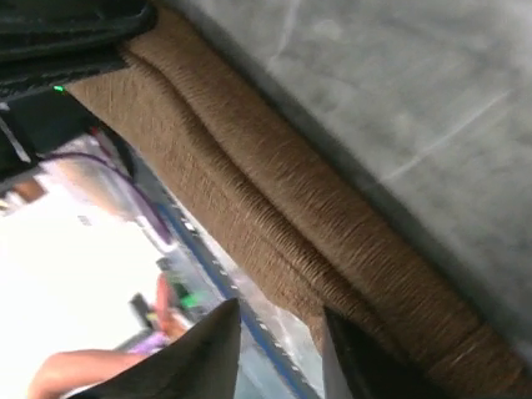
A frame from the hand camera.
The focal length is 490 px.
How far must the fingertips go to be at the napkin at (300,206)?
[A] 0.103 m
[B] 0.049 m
[B]
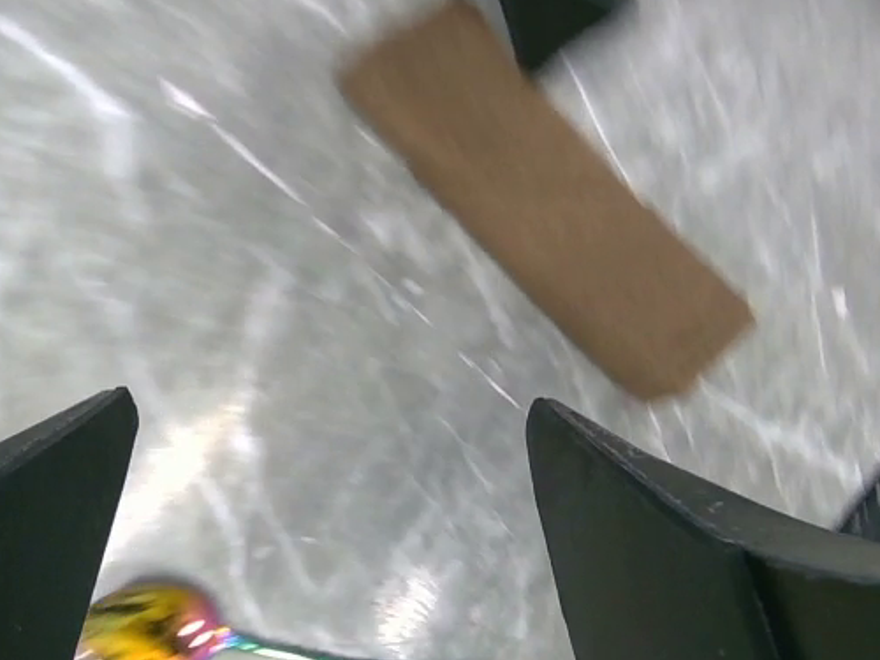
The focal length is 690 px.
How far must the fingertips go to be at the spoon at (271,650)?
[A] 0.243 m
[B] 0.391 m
[A]
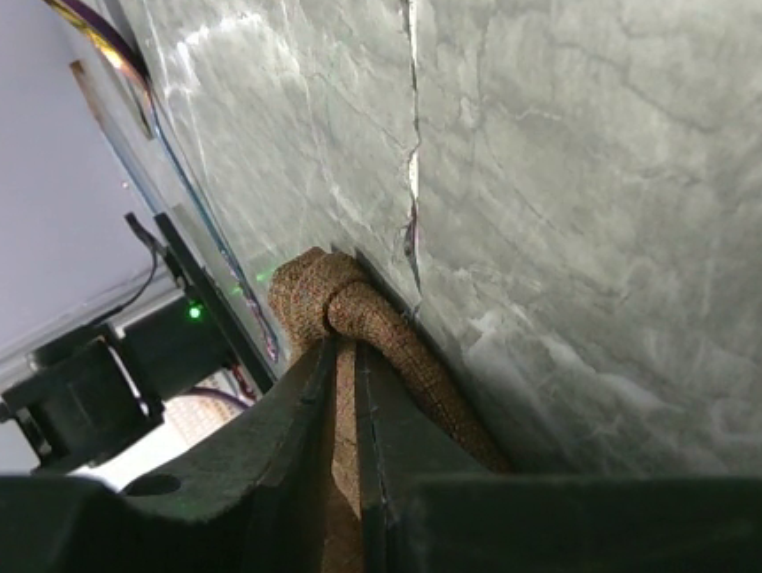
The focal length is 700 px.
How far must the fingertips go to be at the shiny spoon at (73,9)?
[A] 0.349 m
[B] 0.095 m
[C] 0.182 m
[C]
